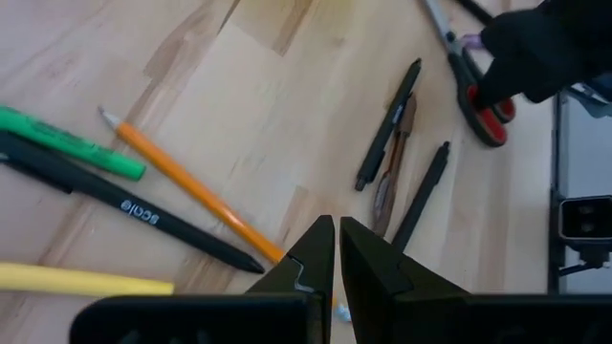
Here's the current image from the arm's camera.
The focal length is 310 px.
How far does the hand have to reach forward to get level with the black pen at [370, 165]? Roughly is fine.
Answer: 12 cm
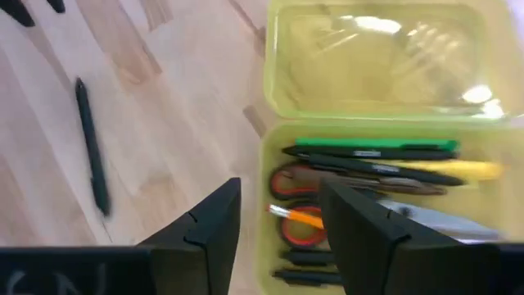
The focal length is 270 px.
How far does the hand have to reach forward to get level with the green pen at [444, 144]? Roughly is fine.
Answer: 12 cm
